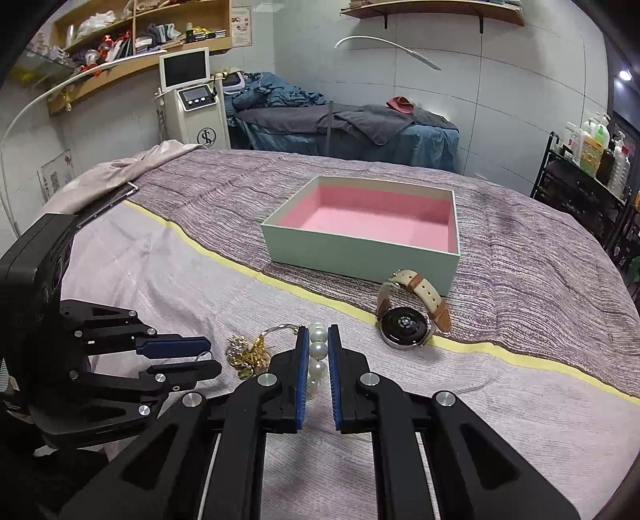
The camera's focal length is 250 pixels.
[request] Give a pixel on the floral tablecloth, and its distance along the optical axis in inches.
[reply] I don't see a floral tablecloth.
[request] At which pixel can you see a treatment bed, and how far away, in inches?
[reply] (340, 128), 33 inches
[request] How far is the white machine from where the picture was taken (inches)? Round it.
[reply] 43 inches
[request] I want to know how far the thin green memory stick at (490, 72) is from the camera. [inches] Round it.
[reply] I can't see the thin green memory stick here.
[request] Find a beige strap. Give the pixel, then the depth in inches.
[reply] (424, 291), 6 inches
[request] what depth is the spot at (195, 300) at
[inches] Round it.
[reply] 9 inches
